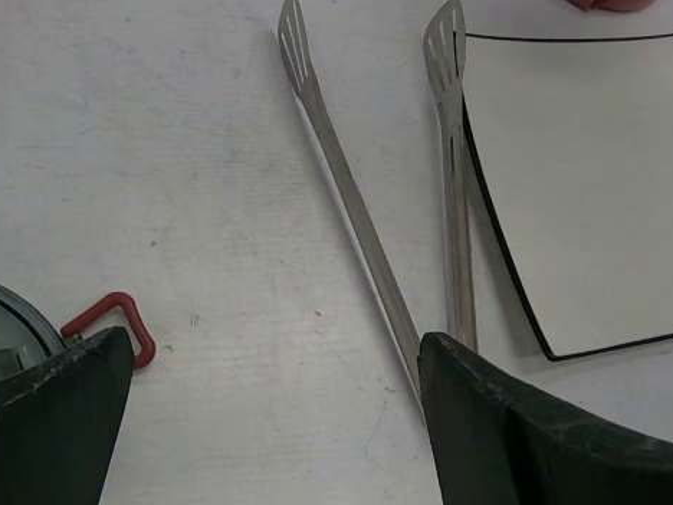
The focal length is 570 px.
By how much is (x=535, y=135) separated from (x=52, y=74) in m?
0.30

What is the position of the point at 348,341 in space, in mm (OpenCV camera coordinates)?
(6, 49, 308)

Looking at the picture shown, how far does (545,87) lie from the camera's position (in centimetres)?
39.9

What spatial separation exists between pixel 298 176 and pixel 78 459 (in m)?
0.24

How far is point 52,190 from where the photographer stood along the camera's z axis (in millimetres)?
281

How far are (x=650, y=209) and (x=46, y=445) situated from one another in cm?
40.5

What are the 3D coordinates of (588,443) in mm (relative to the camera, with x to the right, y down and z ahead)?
(33, 25, 76)

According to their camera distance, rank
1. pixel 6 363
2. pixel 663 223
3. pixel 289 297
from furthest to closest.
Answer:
1. pixel 663 223
2. pixel 289 297
3. pixel 6 363

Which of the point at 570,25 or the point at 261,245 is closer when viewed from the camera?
the point at 261,245

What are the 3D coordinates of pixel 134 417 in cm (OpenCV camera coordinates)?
(-9.7, 7.9, 26.0)

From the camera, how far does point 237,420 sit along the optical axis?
276mm

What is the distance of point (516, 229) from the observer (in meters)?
0.35

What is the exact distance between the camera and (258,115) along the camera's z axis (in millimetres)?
334

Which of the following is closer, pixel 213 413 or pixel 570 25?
pixel 213 413

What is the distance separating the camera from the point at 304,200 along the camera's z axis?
32.7cm

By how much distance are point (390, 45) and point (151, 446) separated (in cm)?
28.9

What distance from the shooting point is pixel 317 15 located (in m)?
0.37

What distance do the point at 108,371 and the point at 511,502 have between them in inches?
3.64

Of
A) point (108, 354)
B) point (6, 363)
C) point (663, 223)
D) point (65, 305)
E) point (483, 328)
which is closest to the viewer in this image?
point (108, 354)

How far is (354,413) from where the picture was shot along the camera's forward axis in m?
0.30

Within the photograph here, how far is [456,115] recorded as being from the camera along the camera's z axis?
36.5 centimetres

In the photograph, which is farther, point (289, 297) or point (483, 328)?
point (483, 328)

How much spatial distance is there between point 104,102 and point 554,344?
28.4cm
